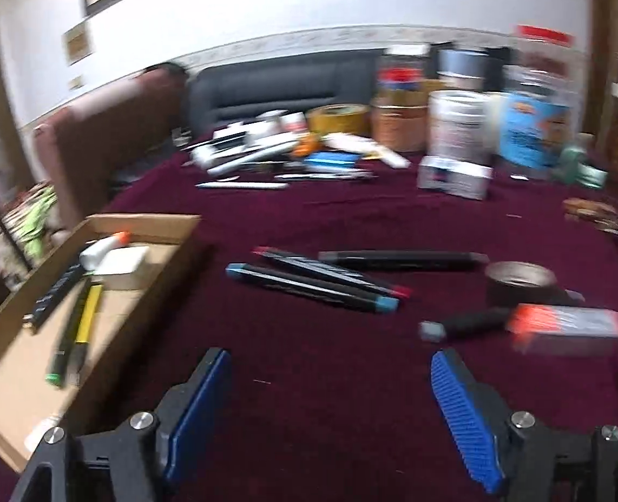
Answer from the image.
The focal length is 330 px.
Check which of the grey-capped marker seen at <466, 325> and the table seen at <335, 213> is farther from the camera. The table sits farther back.
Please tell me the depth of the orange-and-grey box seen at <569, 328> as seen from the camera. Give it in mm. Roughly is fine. 176mm.
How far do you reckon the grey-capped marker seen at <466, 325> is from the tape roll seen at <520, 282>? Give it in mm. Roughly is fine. Somewhere around 66mm.
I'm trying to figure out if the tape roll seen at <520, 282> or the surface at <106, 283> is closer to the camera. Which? The tape roll seen at <520, 282>, by the look of it.
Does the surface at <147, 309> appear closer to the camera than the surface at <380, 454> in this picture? No
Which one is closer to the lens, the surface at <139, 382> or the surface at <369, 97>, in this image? The surface at <139, 382> sits closer.
